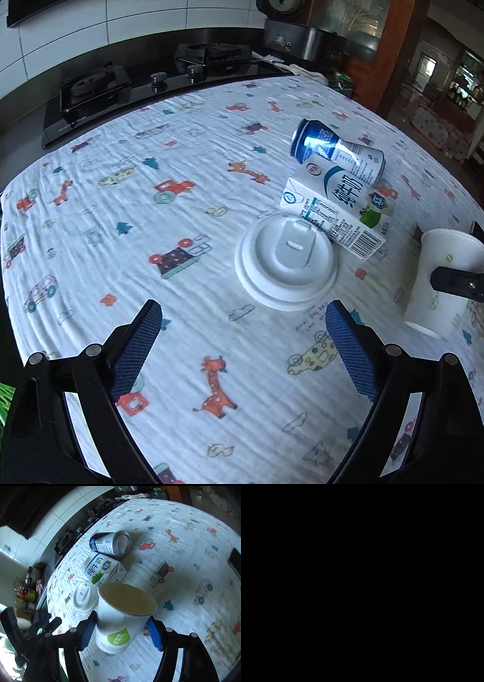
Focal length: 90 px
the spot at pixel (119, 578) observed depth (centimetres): 18.6
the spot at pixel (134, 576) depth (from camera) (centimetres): 18.5
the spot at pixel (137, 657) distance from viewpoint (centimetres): 12.8
